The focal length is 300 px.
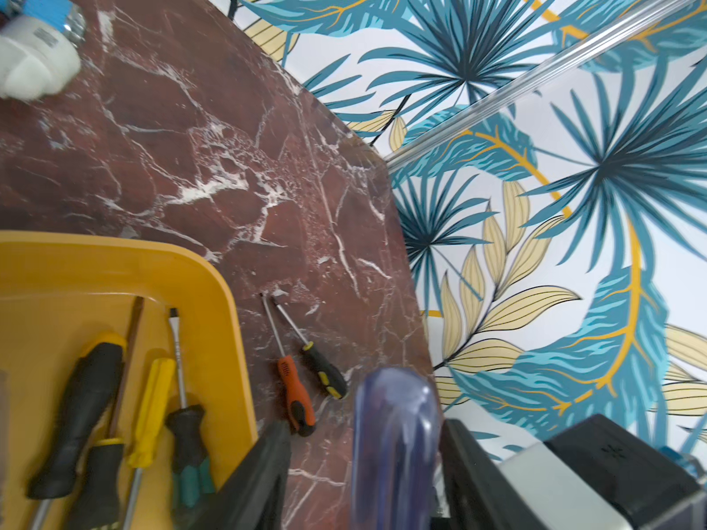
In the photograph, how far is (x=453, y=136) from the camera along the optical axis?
82.1 centimetres

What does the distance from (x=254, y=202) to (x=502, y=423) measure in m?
0.69

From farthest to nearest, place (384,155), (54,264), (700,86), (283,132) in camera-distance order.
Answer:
(384,155) > (700,86) > (283,132) > (54,264)

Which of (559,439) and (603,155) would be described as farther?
(603,155)

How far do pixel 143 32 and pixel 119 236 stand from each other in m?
0.23

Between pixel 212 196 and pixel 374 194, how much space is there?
1.467 ft

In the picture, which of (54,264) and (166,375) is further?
(166,375)

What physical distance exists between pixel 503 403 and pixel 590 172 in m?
0.52

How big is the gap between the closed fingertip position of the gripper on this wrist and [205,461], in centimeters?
19.9

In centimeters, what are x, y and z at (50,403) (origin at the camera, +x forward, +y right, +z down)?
(19.2, -18.9, 8.1)

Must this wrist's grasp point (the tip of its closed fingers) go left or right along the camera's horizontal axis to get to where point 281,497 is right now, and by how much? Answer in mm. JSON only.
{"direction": "left", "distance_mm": 25}

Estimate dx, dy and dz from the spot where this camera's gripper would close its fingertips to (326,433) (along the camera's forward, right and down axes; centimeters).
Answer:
(27.8, -3.6, 14.7)

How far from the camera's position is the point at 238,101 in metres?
0.42

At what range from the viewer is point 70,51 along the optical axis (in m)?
0.23

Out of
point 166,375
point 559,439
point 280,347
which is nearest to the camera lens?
point 559,439

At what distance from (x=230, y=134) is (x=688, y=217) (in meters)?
0.80

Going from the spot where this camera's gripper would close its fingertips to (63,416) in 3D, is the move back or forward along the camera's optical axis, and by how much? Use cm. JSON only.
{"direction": "forward", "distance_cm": 8.8}

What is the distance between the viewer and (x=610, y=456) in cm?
8.6

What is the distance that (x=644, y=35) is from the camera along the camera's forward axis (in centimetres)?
60.5

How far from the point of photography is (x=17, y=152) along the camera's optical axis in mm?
217

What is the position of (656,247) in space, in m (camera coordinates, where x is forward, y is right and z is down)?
(0.549, 0.585, -0.032)

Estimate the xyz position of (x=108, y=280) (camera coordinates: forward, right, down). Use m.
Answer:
(0.223, -0.178, 0.010)

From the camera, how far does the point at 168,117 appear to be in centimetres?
32.3

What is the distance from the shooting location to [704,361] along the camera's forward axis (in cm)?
49.6

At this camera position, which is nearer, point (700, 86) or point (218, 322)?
point (218, 322)

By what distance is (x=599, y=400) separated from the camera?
57.3cm

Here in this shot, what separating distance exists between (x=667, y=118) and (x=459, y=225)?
438mm
